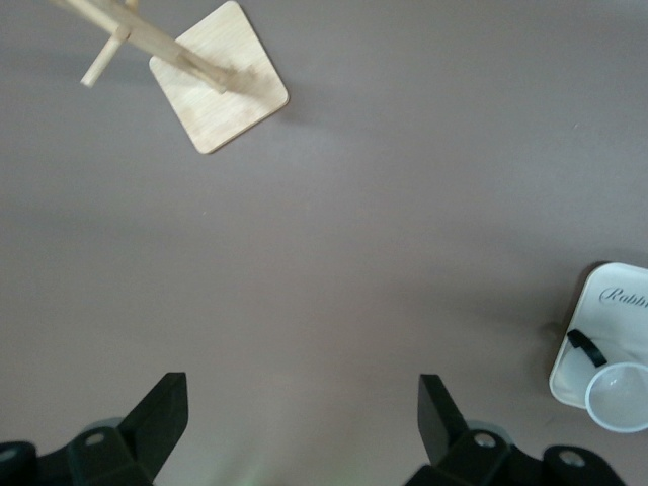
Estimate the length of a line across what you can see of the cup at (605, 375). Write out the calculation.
Actual span ≈ 11.9 cm
Endpoints: (605, 341), (605, 428)
Span in pixels = 428 - 341 = 87 px
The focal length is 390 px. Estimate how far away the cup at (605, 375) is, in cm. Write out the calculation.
Depth = focal length · actual span / span in pixels = 390 · 11.9 / 87 = 53.3 cm
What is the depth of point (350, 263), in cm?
60.0
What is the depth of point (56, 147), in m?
0.633
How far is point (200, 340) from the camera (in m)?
0.657
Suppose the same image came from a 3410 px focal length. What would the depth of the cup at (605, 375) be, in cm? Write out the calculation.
Depth = focal length · actual span / span in pixels = 3410 · 11.9 / 87 = 466.4 cm
